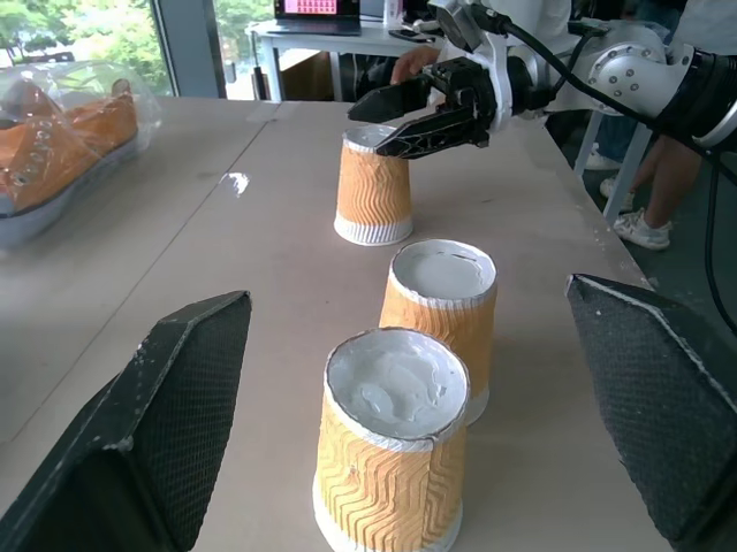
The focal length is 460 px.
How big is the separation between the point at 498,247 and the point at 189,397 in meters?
0.351

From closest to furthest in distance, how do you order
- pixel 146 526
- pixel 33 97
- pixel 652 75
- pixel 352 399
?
1. pixel 146 526
2. pixel 352 399
3. pixel 652 75
4. pixel 33 97

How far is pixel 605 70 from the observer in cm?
32.6

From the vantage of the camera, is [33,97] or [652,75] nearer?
[652,75]

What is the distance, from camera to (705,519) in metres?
0.064

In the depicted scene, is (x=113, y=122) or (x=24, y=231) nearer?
(x=24, y=231)

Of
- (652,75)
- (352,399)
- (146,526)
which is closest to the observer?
(146,526)

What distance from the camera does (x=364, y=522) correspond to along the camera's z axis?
17.8 cm

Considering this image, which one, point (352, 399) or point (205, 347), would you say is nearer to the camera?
point (205, 347)

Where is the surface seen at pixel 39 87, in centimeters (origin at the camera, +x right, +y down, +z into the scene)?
(-32.9, -19.0, 45.5)

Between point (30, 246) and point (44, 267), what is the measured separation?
3.8 centimetres

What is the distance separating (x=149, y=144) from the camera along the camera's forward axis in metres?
0.551

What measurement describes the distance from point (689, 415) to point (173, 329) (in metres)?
0.078

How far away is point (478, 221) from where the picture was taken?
425 millimetres

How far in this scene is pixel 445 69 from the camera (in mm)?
323

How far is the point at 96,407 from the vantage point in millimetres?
61

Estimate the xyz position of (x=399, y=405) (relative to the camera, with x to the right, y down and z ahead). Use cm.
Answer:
(1.2, 4.7, 16.4)

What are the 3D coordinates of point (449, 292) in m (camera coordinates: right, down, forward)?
(0.039, 0.008, 0.217)

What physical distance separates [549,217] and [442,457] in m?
0.329

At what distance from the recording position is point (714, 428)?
60 mm

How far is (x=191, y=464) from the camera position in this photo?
7.0 cm

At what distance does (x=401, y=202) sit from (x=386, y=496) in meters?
0.256

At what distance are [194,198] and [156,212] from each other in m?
0.039
